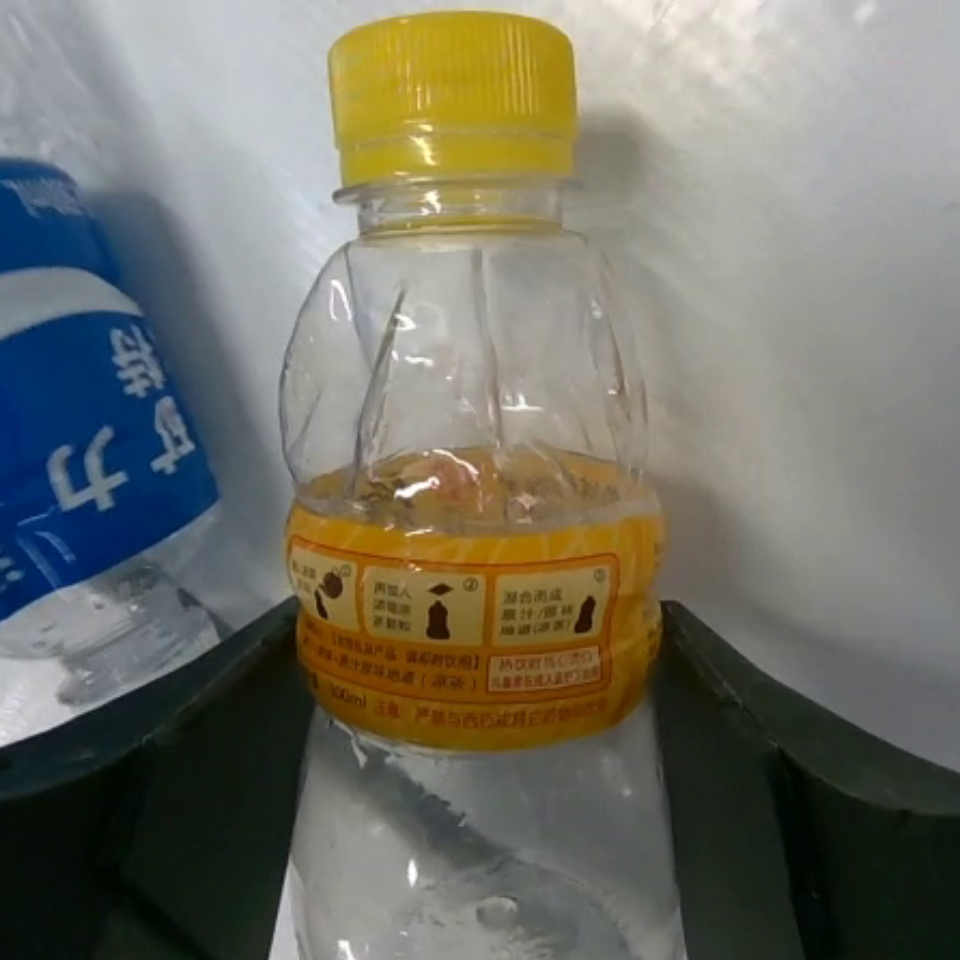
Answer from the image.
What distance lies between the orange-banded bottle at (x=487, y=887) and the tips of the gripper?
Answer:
4.7 centimetres, roughly.
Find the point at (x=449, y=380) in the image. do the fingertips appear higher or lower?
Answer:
The fingertips are lower in the image.
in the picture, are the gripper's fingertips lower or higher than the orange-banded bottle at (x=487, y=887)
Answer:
In the picture, the gripper's fingertips appear higher than the orange-banded bottle at (x=487, y=887).
